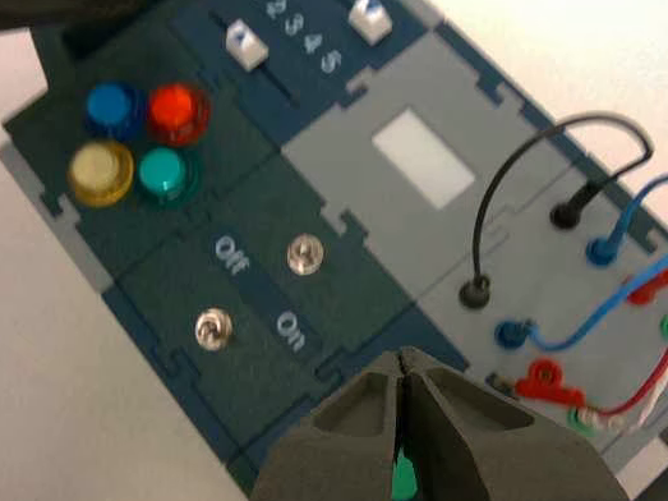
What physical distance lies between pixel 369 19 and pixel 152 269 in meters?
0.159

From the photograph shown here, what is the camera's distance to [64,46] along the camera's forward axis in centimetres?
30.2

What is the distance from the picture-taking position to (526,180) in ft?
0.825

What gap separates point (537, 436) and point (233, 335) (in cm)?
18.3

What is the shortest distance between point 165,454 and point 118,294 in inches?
3.71

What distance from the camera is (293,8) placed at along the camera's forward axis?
0.954 feet

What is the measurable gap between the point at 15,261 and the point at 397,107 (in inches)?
9.40

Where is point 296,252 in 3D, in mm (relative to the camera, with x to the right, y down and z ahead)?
(-17, 1, 254)

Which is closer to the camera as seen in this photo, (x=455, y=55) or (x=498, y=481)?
(x=498, y=481)

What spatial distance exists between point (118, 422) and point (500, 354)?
207mm

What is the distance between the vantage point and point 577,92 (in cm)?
34.9

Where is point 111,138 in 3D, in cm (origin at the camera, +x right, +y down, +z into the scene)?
(-11.1, -5.6, 28.1)

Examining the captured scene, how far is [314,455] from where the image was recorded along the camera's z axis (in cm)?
7.9

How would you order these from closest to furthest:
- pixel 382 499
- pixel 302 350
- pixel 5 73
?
pixel 382 499, pixel 302 350, pixel 5 73

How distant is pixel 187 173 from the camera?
0.888 feet

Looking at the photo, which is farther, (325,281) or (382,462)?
(325,281)

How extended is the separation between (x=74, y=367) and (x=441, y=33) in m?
0.268

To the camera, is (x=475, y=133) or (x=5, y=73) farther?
(x=5, y=73)

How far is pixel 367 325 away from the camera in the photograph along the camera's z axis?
24.2 cm

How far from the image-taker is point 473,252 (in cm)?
22.8

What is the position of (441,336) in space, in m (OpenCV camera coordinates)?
(0.048, 0.038, 0.237)

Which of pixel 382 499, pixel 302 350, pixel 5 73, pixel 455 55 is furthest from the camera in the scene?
pixel 5 73

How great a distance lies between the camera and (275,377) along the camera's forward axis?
0.788 ft
